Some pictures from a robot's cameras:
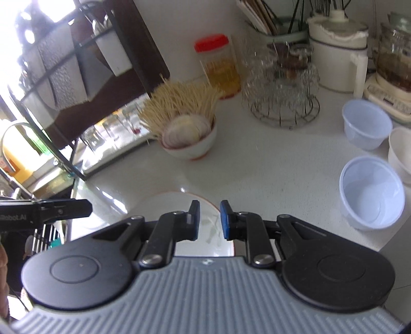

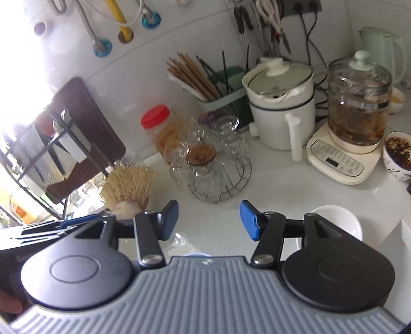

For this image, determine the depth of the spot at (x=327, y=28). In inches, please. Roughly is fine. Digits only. 21
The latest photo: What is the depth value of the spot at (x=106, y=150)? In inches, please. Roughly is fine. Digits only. 20
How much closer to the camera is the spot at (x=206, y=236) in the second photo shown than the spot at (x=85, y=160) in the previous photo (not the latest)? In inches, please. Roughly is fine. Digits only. 4
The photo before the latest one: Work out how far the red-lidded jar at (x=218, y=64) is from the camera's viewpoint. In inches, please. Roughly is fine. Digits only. 18
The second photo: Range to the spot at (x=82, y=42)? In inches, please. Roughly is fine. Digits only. 15
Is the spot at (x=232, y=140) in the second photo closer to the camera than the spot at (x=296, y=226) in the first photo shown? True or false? False
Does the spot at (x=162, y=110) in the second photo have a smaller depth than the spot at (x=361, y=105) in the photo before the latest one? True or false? False
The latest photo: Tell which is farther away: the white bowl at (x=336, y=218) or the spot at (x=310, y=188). spot at (x=310, y=188)
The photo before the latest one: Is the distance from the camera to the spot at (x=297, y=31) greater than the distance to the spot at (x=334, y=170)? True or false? True
